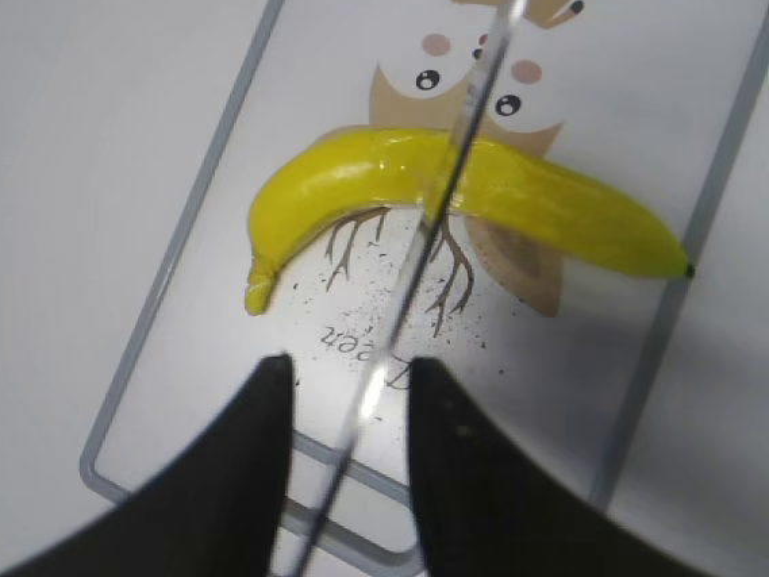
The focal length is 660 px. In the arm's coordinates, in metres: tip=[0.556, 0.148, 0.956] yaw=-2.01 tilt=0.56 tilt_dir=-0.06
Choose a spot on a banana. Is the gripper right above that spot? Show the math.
Banana: pixel (356, 170)
Where the gripper would land: (439, 368)
Offset right in the image ≈ -0.030 m
Offset up in the image ≈ 0.082 m
Image right, in the arm's axes = (cos(yaw), sin(yaw)) = (cos(-2.01), sin(-2.01)) = (-0.425, -0.905)
Image up, in the arm's axes = (-sin(yaw), cos(yaw)) = (0.905, -0.425)
Move = offset right × image right + offset up × image up = -0.030 × (-0.425, -0.905) + 0.082 × (0.905, -0.425) = (0.087, -0.008) m
New position = tip + move = (0.556, 0.148) + (0.087, -0.008) = (0.643, 0.140) m
Distance to move = √(0.087² + (-0.008)²) = 0.087 m
Lined up (within 0.02 m)? 0.087 ≥ 0.02, so no
